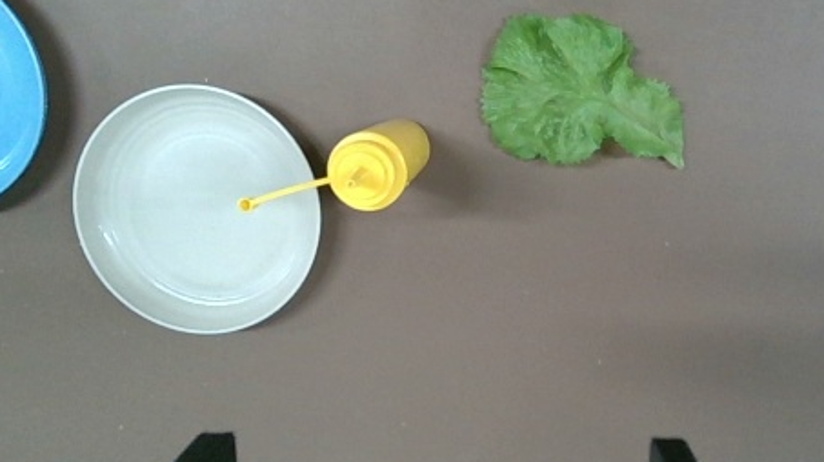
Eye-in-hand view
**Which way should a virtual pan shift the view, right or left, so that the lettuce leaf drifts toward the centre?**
right

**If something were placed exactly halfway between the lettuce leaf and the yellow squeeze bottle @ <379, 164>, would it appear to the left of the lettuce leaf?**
yes

